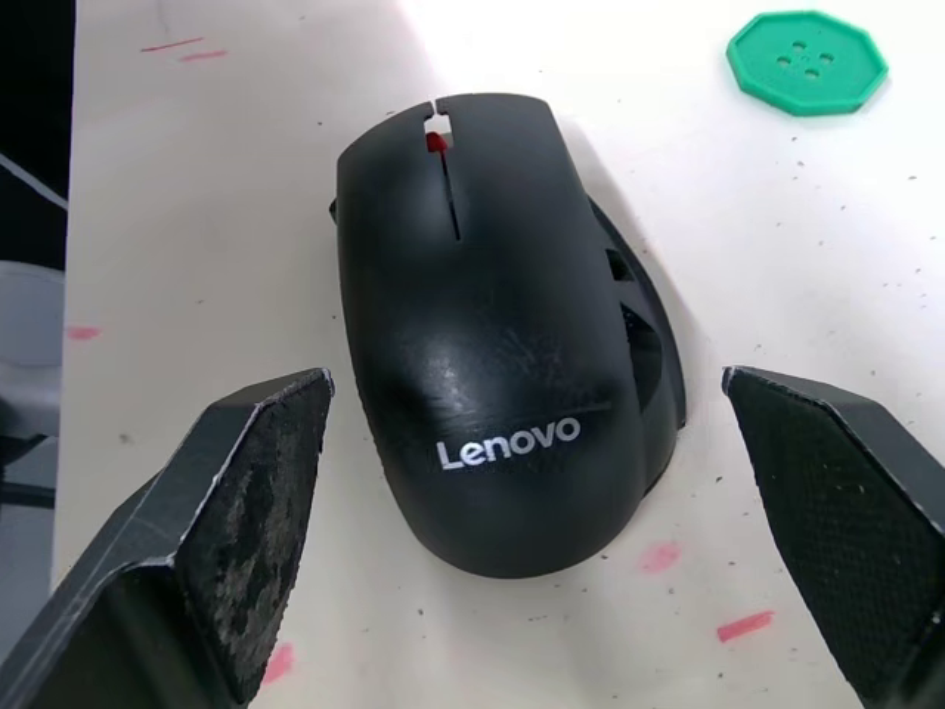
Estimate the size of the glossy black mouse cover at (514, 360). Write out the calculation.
True span: about 11.1 cm
Edges: (429, 103), (581, 560)
Span in pixels = sqrt((581 - 429)^2 + (560 - 103)^2) = 482 px
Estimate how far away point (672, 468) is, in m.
0.130
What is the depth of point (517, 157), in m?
0.134
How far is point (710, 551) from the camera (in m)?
0.121
